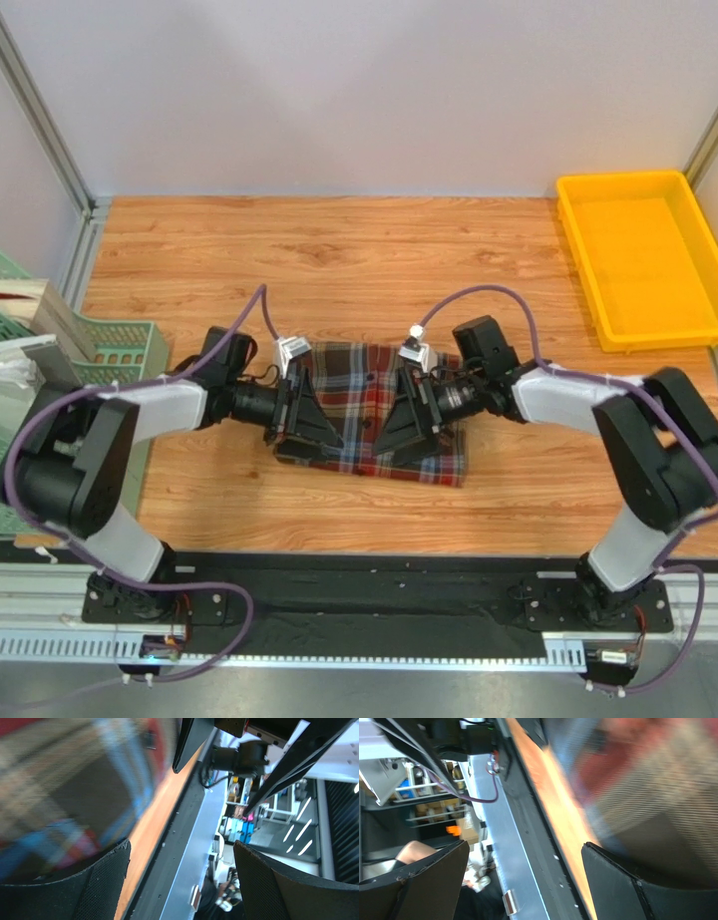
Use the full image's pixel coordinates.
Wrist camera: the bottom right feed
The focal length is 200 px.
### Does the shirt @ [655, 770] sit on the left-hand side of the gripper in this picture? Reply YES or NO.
NO

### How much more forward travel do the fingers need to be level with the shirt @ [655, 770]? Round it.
approx. 0.03 m

